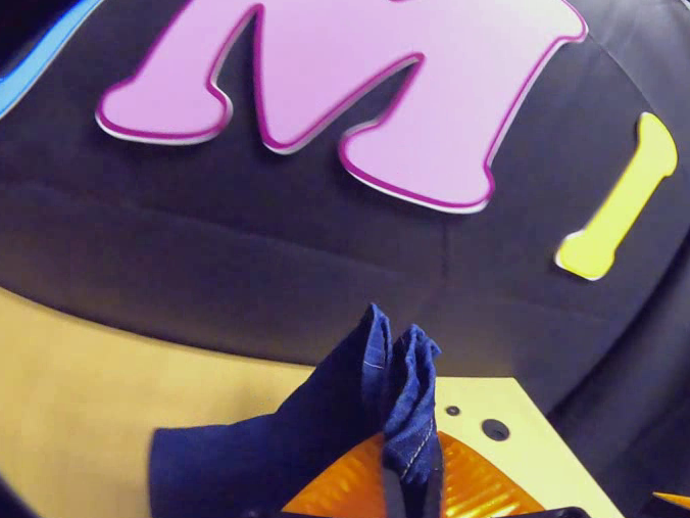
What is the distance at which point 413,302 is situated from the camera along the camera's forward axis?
371 millimetres

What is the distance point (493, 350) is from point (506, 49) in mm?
462

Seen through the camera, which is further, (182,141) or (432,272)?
(432,272)

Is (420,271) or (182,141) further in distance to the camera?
(420,271)

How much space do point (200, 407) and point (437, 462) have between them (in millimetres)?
369

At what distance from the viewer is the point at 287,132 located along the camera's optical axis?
0.238 metres

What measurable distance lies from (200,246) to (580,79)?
0.417 meters

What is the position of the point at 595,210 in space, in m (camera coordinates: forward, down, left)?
(0.302, -0.074, -0.292)

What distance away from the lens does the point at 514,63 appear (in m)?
0.202

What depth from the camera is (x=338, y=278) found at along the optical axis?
34.1cm

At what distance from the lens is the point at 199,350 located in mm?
435

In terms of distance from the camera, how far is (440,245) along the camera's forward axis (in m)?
0.320

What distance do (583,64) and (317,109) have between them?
26.2 centimetres

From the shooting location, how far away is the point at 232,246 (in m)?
0.305

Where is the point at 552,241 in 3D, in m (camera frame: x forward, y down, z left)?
(0.324, -0.028, -0.239)

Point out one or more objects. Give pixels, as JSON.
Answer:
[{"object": "jeans", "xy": [333, 424]}]

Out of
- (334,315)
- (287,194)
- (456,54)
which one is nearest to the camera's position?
(456,54)

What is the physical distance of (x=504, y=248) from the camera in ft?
1.073
